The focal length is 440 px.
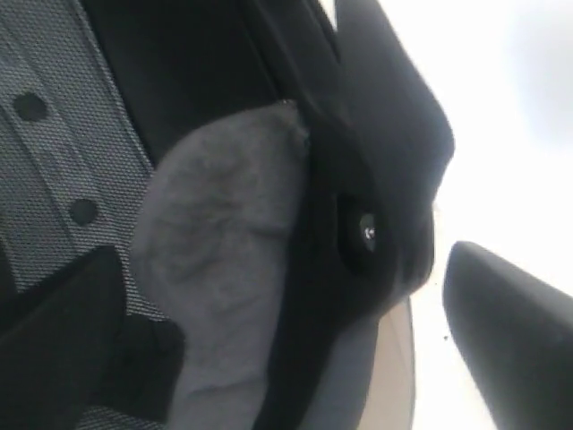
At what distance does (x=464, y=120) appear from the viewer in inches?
10.60

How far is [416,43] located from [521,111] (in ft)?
0.268

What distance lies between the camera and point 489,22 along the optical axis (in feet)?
0.876

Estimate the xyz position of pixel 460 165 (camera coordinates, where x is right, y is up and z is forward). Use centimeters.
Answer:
(10.8, 1.8, 27.3)

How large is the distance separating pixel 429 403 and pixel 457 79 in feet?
0.667

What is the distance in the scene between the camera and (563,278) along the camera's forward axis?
297 mm

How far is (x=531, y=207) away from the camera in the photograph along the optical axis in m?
0.287

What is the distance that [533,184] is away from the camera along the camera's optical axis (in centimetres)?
28.5

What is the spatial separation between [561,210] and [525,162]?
0.140ft

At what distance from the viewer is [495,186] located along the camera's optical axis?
0.919 ft

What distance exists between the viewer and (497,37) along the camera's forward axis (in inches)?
10.58

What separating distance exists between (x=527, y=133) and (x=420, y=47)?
0.295 ft

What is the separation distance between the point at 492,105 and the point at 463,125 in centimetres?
2.3

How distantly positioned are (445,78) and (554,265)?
14.6cm

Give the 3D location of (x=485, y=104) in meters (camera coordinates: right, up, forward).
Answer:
(0.122, 0.055, 0.271)

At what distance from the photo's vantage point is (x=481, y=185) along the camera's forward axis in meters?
0.278

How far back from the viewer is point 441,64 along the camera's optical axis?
0.261m

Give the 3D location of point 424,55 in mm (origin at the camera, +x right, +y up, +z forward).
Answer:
(81, 81, 258)
